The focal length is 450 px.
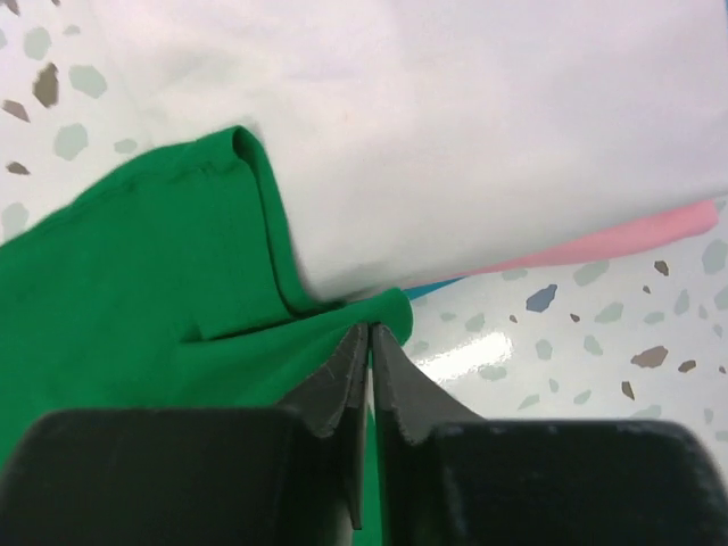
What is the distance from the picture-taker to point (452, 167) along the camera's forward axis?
0.544 ft

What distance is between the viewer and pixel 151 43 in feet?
0.549

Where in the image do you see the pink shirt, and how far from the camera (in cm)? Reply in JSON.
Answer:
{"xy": [637, 238], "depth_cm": 20.4}

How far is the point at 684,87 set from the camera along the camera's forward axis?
0.168m

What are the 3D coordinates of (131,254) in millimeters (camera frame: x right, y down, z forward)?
(-117, -13, 215)

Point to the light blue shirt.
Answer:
(420,290)

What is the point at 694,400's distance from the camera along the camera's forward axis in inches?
10.03

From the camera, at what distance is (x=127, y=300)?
0.220m

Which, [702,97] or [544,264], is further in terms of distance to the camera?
[544,264]

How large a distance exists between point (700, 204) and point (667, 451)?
0.212 metres

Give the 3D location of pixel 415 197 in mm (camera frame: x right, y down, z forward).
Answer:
(16, -31, 168)

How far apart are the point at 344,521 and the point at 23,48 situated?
0.870ft

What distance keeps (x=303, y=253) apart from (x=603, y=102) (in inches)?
5.02

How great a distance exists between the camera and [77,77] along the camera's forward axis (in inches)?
8.53

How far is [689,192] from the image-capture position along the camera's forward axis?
0.175 metres

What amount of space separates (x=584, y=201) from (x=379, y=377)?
12.0cm

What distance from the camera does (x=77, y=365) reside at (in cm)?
22.9

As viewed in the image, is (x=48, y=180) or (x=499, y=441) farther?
(x=48, y=180)

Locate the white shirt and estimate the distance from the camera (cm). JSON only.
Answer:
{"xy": [478, 126], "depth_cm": 16.4}
